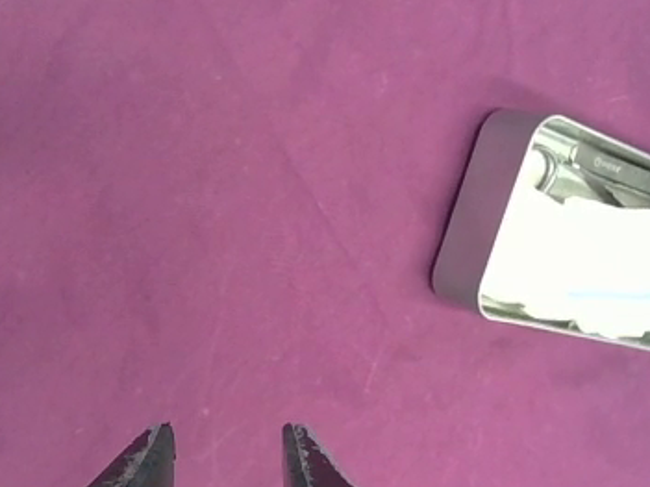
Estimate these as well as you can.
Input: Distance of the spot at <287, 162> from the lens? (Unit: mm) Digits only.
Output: 278
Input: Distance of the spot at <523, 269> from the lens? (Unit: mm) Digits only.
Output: 335
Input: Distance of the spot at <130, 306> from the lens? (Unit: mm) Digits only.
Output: 258
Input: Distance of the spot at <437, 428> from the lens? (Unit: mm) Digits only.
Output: 361
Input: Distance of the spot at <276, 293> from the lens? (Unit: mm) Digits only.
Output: 290
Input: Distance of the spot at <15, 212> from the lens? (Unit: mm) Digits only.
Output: 229
